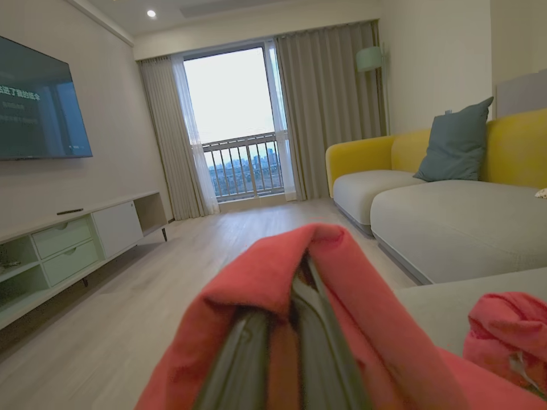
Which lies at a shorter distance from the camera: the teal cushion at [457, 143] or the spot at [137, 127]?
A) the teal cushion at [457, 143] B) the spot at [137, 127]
A)

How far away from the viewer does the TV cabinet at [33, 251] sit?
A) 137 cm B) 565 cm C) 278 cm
A)

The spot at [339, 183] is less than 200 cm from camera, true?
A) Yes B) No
B)

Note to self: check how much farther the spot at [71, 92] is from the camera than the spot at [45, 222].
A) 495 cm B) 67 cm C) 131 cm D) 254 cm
B)

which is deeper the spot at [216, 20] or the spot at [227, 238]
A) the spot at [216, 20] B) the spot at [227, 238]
A)

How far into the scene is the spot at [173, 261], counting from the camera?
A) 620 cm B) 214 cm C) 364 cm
B)

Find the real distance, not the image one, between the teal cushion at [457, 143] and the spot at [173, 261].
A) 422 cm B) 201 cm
B)

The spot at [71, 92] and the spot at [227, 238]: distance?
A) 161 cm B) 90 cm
A)

